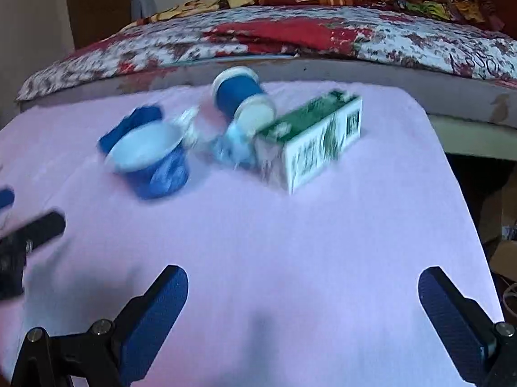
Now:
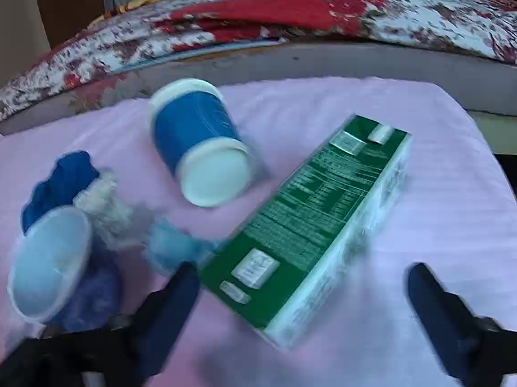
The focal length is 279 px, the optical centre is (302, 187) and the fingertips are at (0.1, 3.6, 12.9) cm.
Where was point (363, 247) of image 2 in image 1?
[335, 152]
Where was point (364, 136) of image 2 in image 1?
[338, 97]
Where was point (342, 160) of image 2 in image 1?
[325, 104]
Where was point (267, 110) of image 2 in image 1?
[284, 95]
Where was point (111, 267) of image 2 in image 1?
[185, 158]
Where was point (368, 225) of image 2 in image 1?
[339, 141]
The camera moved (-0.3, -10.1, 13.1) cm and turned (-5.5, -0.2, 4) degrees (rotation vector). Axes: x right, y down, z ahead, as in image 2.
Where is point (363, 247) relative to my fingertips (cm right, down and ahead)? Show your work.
Same point in image 1: (335, 152)
Lens distortion: small
Without the rotation = (335, 152) rotated by (5.5, 0.2, -4) degrees = (333, 122)
Shift in y = 122 - 247 = -125 px
Pixels from centre = 122 - 187 = -65 px
Depth = (focal length × move down - pixels from centre × move ahead) / shift = (279 × (-10.1) - (-65) × 13.1) / (-125) = (-2817.9 - (-851.5)) / (-125) = -1966.4 / (-125) = 15.7 cm
Right of the camera ≈ 3.6 cm
Down from the camera ≈ 3.5 cm
From the fingertips = (right, down, depth) - fingertips = (3.6, 3.5, 15.7) - (0.1, 3.6, 12.9) = (3.5, -0.1, 2.8) cm
Between the fingers? no
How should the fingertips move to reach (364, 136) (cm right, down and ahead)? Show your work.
Same point in image 1: (338, 97)
Lens distortion: too large to triangulate
Depth ≈ 14.8 cm
Right of the camera = (x - centre x) × depth / focal length = (364 - 302) × 14.8 / 279 = 3.3 cm
Down from the camera = (y - centre y) × depth / focal length = (136 - 187) × 14.8 / 279 = -2.7 cm
From the fingertips = (right, down, depth) - fingertips = (3.3, -2.7, 14.8) - (0.1, 3.6, 12.9) = (3.2, -6.3, 1.9) cm
Between the fingers? no
